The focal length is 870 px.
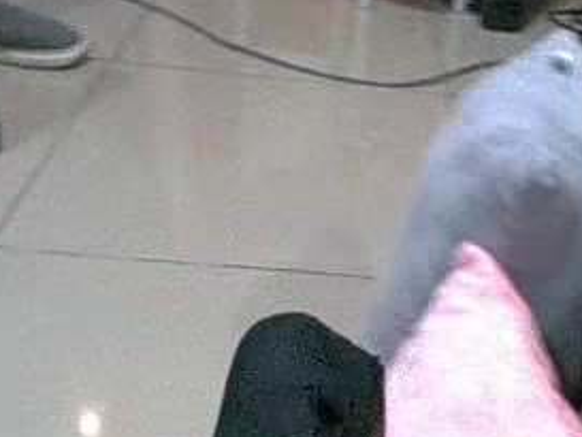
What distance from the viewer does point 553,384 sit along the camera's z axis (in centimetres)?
35.9

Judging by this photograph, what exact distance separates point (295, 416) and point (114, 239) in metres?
0.994

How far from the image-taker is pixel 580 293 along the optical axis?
1.437 feet

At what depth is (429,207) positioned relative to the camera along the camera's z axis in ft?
1.568

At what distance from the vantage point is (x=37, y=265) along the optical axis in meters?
1.001

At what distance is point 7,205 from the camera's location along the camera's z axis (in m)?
1.105

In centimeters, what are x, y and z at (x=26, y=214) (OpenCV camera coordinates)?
(-30.6, -0.2, 108.8)

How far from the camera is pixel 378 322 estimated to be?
1.785ft

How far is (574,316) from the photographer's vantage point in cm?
44.3

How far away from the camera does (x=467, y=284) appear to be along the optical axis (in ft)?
1.363

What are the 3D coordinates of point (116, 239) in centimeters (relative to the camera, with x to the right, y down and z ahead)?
(-19.7, 2.7, 104.6)

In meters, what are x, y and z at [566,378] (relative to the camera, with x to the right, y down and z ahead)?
(0.153, 0.089, 0.464)

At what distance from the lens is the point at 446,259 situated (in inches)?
17.96
